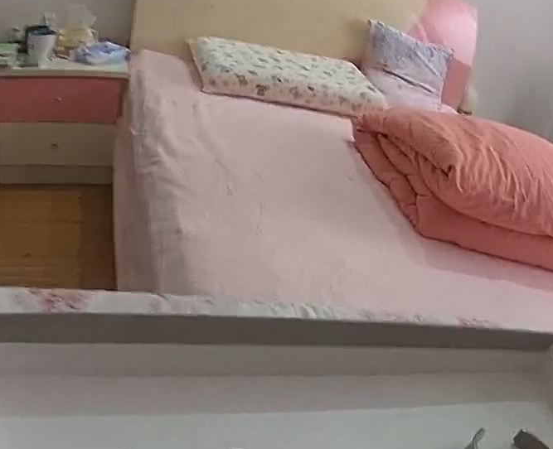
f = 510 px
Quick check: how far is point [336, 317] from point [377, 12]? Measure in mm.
2053 millimeters

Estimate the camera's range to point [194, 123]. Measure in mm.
1319 millimeters

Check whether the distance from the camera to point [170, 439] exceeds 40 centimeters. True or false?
false

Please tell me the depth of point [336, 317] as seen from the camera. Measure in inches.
8.9 inches

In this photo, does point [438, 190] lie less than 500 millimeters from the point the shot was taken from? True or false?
false

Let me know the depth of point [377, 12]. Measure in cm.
200.0 centimeters

